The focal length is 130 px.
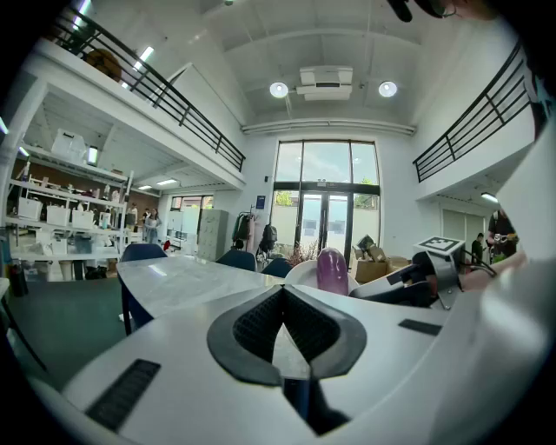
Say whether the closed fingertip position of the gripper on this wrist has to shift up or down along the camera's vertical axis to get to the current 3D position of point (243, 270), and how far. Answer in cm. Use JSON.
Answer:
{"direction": "down", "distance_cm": 30.3}

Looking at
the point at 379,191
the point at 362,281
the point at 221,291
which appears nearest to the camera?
the point at 221,291

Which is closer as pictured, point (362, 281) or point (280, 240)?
point (362, 281)

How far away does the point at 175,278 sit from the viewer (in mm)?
551

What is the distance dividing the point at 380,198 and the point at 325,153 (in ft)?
7.701

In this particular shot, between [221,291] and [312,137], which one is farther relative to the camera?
[312,137]

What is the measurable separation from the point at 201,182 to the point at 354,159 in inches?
221.63

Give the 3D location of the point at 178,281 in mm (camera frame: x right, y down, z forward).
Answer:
(-513, 301, 536)

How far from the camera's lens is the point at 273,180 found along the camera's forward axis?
426.8cm

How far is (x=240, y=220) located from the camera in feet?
12.082

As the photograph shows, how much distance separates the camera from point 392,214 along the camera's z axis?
3133mm

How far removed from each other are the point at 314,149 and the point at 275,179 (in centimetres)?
175.0

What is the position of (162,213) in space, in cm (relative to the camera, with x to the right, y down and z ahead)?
(-561.1, -40.3, 508.5)

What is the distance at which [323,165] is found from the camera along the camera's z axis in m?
4.076

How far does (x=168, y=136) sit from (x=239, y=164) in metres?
2.769

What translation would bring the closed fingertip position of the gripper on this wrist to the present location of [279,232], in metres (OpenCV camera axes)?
(-0.025, 0.294, 4.109)

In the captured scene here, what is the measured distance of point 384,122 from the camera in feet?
9.521

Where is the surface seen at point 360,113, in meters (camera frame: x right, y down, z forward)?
(2.704, -3.661, 3.267)

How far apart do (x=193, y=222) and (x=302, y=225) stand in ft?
14.376

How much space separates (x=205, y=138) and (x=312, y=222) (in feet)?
12.677

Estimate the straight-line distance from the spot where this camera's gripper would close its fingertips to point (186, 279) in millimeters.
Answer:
733

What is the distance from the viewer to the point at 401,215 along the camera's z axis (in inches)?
119.35

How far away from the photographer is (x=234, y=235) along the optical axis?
3575 millimetres

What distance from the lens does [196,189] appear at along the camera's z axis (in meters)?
4.882

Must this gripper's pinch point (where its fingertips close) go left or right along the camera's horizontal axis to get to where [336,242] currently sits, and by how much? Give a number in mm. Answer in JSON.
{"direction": "right", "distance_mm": 1708}

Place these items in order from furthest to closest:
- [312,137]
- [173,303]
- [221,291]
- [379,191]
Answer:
[312,137] > [379,191] > [221,291] > [173,303]

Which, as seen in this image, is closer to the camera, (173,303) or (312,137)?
(173,303)
